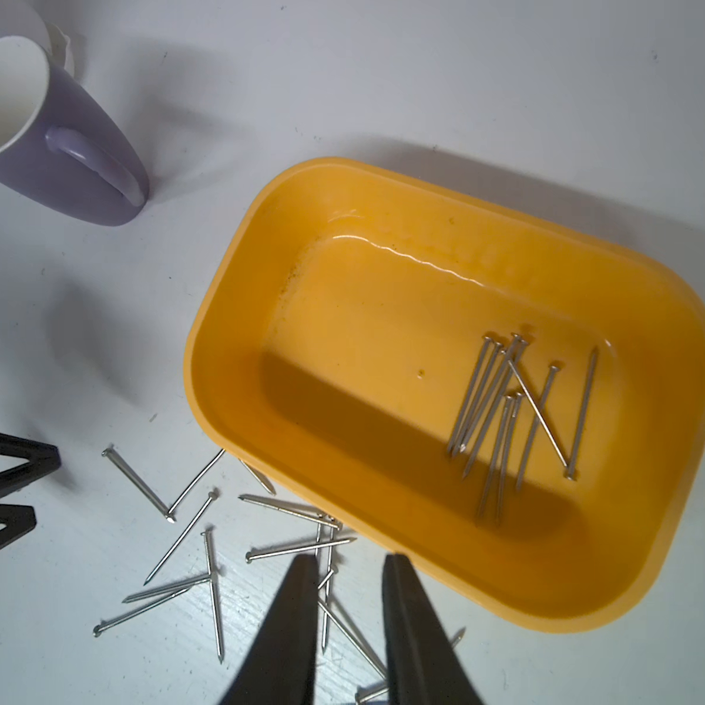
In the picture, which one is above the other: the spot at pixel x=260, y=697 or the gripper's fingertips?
the gripper's fingertips
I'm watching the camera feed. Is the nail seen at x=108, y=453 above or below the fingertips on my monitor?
above
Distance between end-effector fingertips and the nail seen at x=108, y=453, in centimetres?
26.2 centimetres
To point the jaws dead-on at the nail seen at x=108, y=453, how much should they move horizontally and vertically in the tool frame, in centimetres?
17.6 centimetres to the left; 10.6 centimetres down
